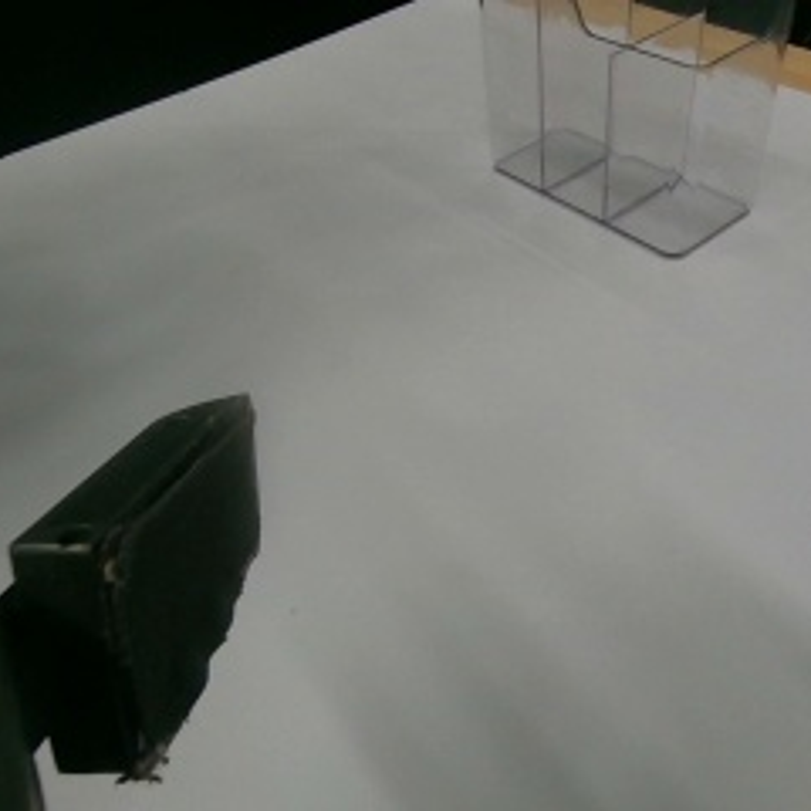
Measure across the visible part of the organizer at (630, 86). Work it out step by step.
Physical size: about 13.2 cm
Edge pixels: (491, 128), (765, 128)
Apparent size = 765 - 491 = 274 px
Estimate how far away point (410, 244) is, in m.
0.354
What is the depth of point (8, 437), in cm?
29.2
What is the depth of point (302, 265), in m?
0.351
